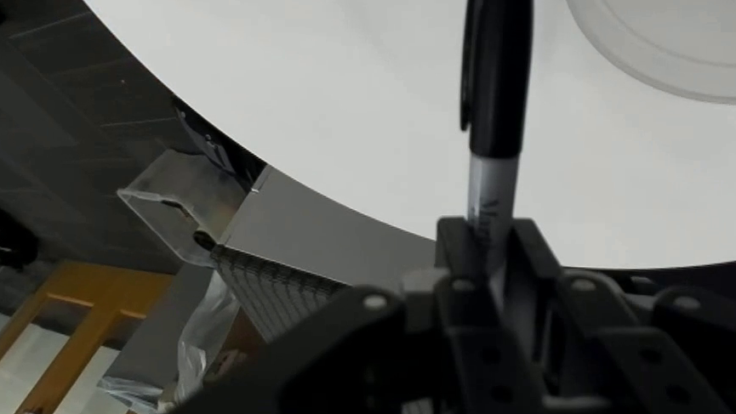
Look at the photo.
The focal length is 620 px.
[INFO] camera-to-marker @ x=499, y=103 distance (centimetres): 14.7
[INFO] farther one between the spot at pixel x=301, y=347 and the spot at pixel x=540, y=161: spot at pixel x=540, y=161
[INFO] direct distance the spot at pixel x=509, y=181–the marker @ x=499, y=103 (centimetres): 2.2
